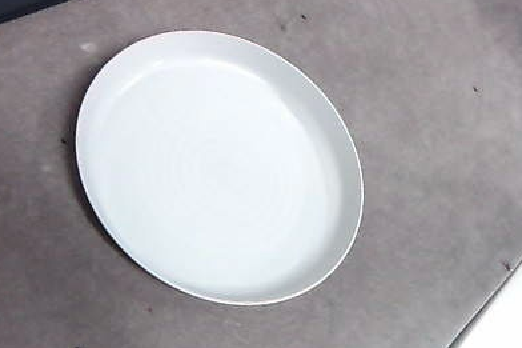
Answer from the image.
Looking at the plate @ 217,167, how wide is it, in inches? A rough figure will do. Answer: About 7 inches.
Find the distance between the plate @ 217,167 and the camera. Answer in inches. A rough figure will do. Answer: About 15 inches.
